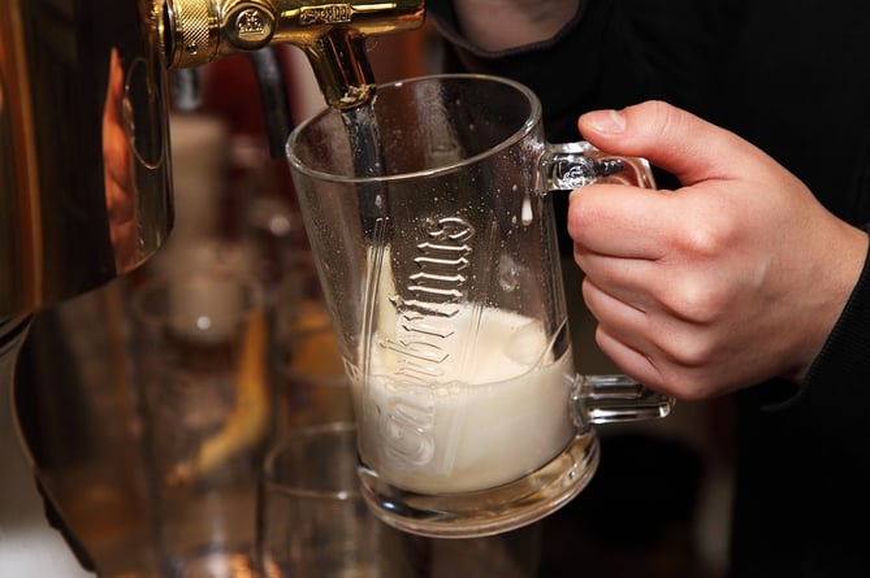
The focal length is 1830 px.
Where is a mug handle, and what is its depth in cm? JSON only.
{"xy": [618, 386], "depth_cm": 68.7}
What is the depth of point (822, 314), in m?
0.679
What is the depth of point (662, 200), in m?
0.622
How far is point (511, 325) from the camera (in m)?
0.646
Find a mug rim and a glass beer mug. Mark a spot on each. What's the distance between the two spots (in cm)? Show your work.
Mug rim: at (423, 172), depth ≈ 60.6 cm
Glass beer mug: at (459, 301), depth ≈ 63.3 cm
Gap across the image ≈ 4.5 cm
Depth gap = 63.3 − 60.6 = 2.7 cm
Total distance = √(gap across the image² + depth gap²) = √(4.5² + 2.7²) = 5.2 cm
